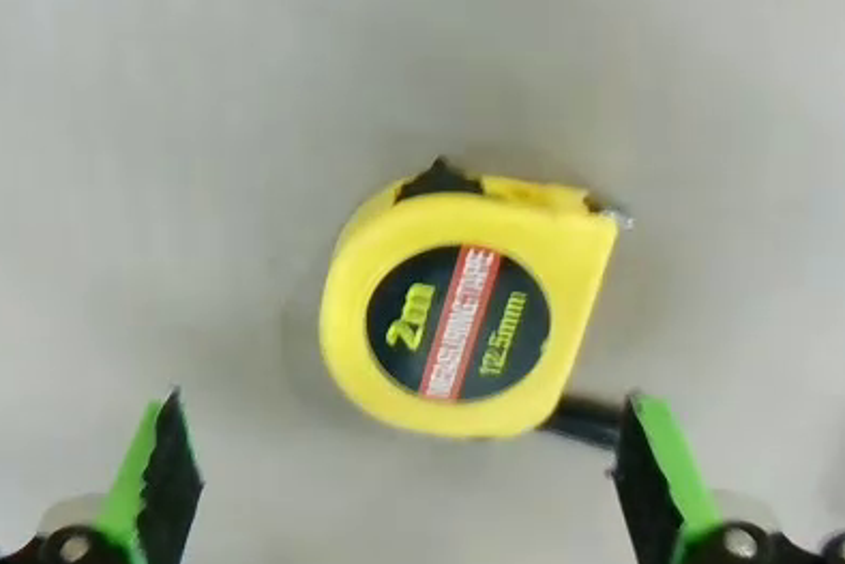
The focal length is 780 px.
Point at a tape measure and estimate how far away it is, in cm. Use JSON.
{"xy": [462, 312], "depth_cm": 15.8}
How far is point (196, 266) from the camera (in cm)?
18.0
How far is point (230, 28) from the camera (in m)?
0.161
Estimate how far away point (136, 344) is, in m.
0.189
